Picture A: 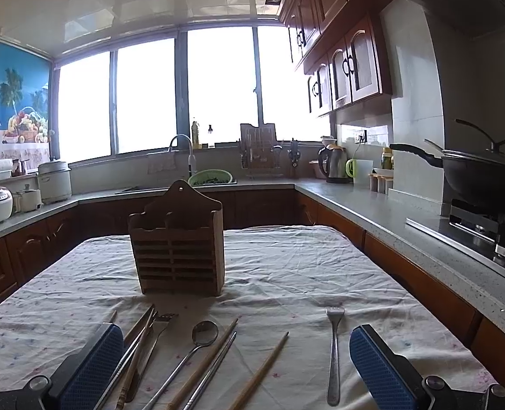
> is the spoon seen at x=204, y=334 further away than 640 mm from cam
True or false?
false
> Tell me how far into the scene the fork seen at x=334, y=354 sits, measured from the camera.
I'd estimate 268 mm.
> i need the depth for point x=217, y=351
It's roughly 280 mm from the lens.
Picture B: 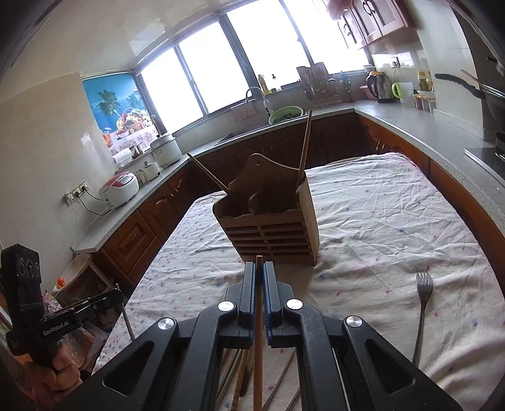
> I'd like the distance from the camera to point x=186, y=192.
I'd say 1589 mm.
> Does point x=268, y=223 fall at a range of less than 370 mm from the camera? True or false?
true
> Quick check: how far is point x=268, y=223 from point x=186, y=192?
About 1431 mm, straight-line.
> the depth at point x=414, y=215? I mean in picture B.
About 284 mm from the camera.
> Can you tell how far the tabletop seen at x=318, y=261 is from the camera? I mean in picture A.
That's 545 mm.
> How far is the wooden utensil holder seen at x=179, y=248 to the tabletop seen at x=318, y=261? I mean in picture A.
Just about 290 mm.
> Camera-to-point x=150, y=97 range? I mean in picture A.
2208 mm, roughly.
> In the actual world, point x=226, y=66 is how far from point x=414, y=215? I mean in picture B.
Around 2251 mm.
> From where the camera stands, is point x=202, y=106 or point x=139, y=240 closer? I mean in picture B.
Point x=139, y=240 sits closer.
